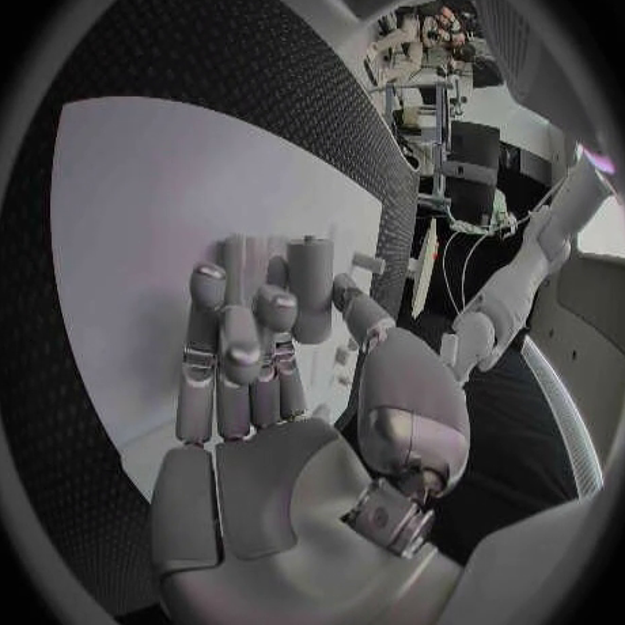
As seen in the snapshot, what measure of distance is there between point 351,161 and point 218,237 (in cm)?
18.7

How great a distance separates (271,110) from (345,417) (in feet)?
1.718

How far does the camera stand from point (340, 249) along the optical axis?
0.221 metres

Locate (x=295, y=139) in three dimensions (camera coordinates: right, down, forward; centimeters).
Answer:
(-1.4, -12.0, 13.2)

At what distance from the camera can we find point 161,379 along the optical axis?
0.306 feet

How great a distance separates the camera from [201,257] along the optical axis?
0.101 m

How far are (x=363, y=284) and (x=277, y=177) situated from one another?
0.215 m

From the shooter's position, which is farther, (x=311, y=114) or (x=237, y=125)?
(x=311, y=114)

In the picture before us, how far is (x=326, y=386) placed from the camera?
11.75 inches

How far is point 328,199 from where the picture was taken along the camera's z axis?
18.1cm

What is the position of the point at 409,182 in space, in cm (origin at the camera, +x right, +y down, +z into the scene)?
(28.1, -29.9, 43.7)

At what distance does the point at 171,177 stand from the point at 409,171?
558 millimetres

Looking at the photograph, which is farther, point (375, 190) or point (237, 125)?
point (375, 190)

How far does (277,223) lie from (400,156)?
1.264ft

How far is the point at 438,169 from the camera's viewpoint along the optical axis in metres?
0.817

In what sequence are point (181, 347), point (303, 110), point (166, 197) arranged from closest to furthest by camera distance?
point (166, 197)
point (181, 347)
point (303, 110)

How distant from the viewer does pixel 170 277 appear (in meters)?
0.088

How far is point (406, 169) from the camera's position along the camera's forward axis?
0.396m

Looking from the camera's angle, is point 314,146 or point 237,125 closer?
point 237,125

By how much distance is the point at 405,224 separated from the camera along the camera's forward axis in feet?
1.571

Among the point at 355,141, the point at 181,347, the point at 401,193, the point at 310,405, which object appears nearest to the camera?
the point at 181,347

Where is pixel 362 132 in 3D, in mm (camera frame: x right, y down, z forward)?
(71, -203, 206)

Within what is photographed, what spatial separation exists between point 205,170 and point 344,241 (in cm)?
17.3
